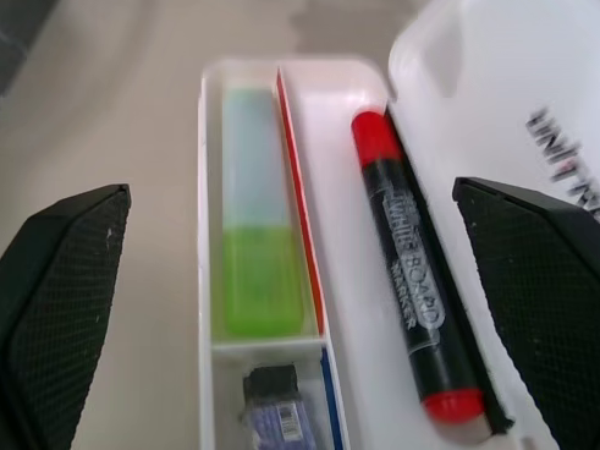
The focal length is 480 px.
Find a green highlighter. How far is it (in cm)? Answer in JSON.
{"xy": [263, 281], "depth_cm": 16.4}
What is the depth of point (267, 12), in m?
0.30
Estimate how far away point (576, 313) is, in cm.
6.6
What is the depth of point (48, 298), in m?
0.06
